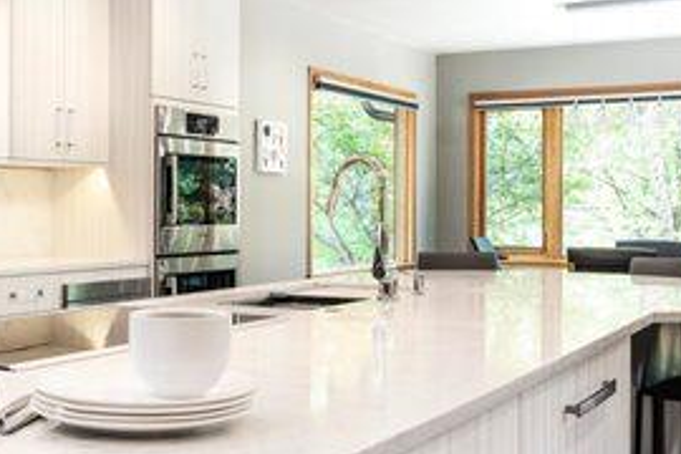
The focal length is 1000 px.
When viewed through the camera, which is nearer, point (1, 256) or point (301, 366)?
point (301, 366)

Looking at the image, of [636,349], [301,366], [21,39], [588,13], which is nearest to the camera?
[301,366]

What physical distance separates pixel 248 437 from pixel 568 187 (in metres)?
7.60

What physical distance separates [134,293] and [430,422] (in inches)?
144

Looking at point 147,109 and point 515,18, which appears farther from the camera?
point 515,18

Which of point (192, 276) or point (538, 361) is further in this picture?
point (192, 276)

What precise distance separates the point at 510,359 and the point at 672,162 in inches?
266

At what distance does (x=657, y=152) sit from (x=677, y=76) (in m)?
0.59

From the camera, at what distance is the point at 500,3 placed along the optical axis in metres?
6.51

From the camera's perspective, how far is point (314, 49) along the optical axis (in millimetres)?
6691

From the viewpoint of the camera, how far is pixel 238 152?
5530 mm

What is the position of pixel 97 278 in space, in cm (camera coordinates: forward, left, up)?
(445, 111, -24)

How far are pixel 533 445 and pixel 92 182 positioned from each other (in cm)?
359

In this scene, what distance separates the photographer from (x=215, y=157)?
5.17 metres

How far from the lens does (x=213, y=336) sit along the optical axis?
108 cm

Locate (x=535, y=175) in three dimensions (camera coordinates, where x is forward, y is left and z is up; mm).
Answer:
(8503, -1591, 429)

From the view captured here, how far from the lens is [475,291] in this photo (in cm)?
312

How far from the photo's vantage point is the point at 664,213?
26.5ft

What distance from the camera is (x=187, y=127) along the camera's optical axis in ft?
16.3

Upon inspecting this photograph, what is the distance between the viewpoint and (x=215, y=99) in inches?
205

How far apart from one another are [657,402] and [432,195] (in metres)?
5.89

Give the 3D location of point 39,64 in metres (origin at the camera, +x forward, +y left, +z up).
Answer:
(4.37, 1.36, 0.73)

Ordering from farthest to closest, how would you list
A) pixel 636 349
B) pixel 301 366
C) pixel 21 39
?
pixel 21 39, pixel 636 349, pixel 301 366
